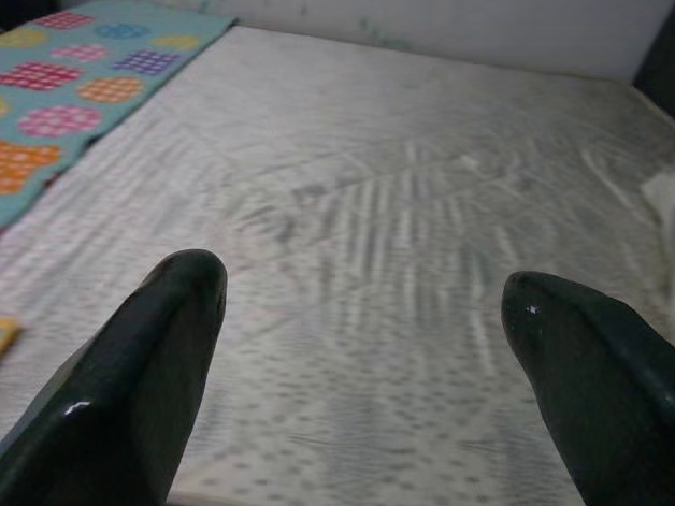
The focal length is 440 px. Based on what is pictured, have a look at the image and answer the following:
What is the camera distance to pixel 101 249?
53.8 centimetres

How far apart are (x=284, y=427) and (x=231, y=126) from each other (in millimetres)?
601

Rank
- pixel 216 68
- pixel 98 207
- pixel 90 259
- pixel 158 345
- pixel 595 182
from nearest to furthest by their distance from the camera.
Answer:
pixel 158 345
pixel 90 259
pixel 98 207
pixel 595 182
pixel 216 68

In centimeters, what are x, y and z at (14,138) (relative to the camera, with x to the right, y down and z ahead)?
(-51.7, -18.5, 70.3)

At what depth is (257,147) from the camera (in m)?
0.769

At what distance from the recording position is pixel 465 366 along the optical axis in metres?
0.463

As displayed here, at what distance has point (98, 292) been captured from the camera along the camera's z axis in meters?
0.487

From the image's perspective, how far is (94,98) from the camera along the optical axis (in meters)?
0.837

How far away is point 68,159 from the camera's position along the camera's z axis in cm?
67.3

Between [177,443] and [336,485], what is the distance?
1.067ft

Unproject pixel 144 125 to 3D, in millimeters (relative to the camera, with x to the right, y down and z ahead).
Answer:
(-346, -230, 788)

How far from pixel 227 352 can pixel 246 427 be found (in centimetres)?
8.3

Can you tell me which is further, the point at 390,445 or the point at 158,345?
the point at 390,445

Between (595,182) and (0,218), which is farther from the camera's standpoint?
(595,182)

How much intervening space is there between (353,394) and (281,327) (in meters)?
0.109

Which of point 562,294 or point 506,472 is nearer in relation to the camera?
point 562,294

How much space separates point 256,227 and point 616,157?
0.791m

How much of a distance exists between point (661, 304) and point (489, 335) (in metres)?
0.276

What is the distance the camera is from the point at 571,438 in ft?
0.247

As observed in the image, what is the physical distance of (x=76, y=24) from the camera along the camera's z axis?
43.83 inches

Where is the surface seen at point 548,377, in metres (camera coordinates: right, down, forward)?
(0.040, 0.024, 0.082)

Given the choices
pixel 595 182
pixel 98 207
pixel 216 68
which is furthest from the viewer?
pixel 216 68

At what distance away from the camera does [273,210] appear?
63.7 centimetres
